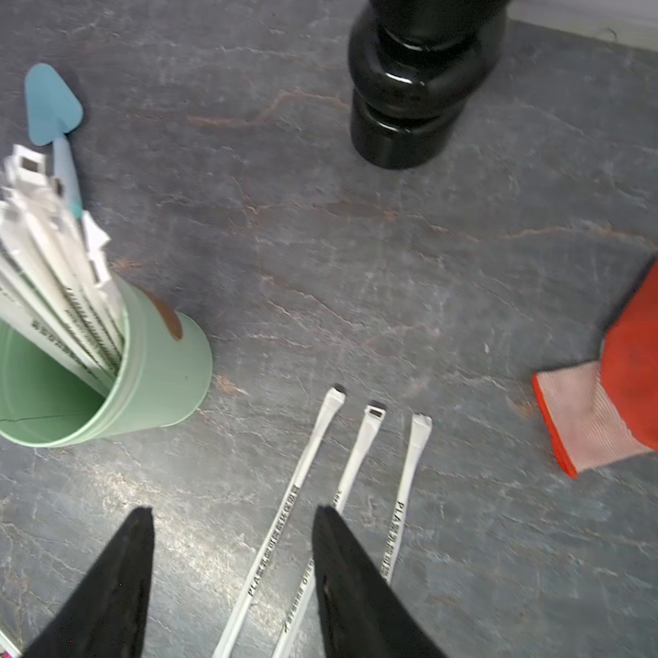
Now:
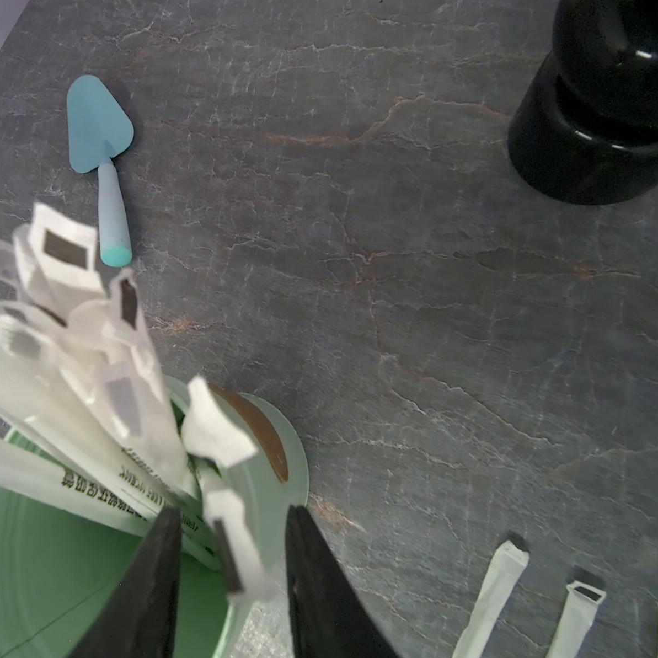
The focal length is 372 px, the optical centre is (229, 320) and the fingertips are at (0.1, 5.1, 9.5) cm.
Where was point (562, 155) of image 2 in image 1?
[372, 136]
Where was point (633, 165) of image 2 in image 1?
[414, 141]
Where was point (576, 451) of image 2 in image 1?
[377, 330]
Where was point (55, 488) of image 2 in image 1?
[26, 322]
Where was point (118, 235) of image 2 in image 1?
[72, 195]
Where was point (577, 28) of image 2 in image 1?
[356, 58]
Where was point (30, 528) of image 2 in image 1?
[13, 355]
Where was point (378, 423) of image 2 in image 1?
[258, 323]
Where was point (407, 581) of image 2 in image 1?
[273, 422]
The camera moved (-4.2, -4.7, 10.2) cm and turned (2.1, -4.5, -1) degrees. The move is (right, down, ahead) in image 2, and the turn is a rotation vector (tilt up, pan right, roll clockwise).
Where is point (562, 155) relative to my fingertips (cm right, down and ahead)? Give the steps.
Match in image 1: (372, 136)
Lens distortion: small
Without the rotation = (372, 136) rotated by (-2.1, 4.5, 1) degrees = (407, 150)
Shift in x = 407 - 562 = -155 px
Pixels from centre = 407 - 229 = 178 px
Depth = (focal length · move right - pixels from centre · move ahead) / shift = (372 · (-4.2) - 178 · 10.2) / (-155) = (-1562.4 - 1815.6) / (-155) = -3378 / (-155) = 21.8 cm
Right of the camera ≈ 19.6 cm
Down from the camera ≈ -9.0 cm
Offset = (right, down, depth) - fingertips = (19.6, -9.0, 21.8) - (0.1, 5.1, 9.5) = (19.5, -14.1, 12.3) cm
Between the fingers? no
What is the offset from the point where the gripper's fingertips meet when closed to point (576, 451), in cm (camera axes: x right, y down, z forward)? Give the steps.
Match in image 1: (377, 330)
Lens distortion: small
Without the rotation = (377, 330) rotated by (-2.1, 4.5, 1) degrees = (412, 347)
Shift in x = 412 - 576 = -164 px
Pixels from centre = 412 - 229 = 183 px
Depth = (focal length · move right - pixels from centre · move ahead) / shift = (372 · (-4.2) - 183 · 10.2) / (-164) = (-1562.4 - 1866.6) / (-164) = -3429 / (-164) = 20.9 cm
Right of the camera ≈ 19.5 cm
Down from the camera ≈ 6.9 cm
Offset = (right, down, depth) - fingertips = (19.5, 6.9, 20.9) - (0.1, 5.1, 9.5) = (19.4, 1.8, 11.4) cm
Between the fingers? no
